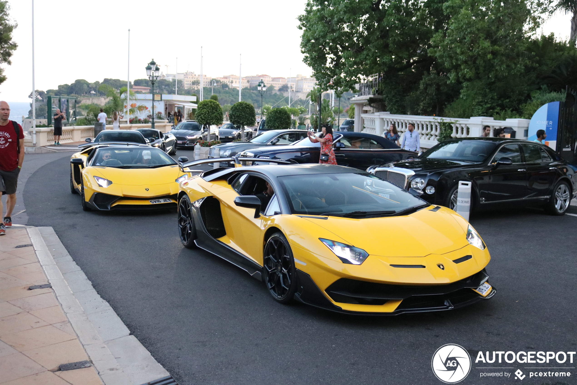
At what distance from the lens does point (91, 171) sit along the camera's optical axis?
10.1 metres

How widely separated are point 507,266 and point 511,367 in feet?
10.3

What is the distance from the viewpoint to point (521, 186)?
33.1ft

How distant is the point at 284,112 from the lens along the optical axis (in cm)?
3188

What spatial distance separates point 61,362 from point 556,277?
17.5ft

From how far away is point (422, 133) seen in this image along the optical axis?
21328 mm

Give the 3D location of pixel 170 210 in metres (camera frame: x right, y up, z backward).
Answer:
(-2.35, -0.35, -10.59)

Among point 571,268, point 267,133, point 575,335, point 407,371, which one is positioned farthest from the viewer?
point 267,133

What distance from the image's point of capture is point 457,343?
423 centimetres

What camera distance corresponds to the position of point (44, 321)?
4617 millimetres

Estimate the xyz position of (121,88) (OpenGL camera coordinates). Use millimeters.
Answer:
(-16576, 10302, -53031)

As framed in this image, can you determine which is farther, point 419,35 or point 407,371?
point 419,35

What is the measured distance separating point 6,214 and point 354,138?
930 centimetres

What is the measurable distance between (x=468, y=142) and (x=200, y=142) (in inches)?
642

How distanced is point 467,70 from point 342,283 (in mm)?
17021

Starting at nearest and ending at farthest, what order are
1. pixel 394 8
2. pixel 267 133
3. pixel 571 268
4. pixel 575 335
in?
pixel 575 335 → pixel 571 268 → pixel 267 133 → pixel 394 8

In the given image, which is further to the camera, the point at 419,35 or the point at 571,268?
the point at 419,35

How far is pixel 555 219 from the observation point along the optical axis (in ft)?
33.4

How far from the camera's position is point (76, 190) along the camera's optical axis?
1239 centimetres

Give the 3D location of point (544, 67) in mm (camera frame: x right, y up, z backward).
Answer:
(9845, 4803, -20500)

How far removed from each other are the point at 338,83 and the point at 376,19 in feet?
12.0

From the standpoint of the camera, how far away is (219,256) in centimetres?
640
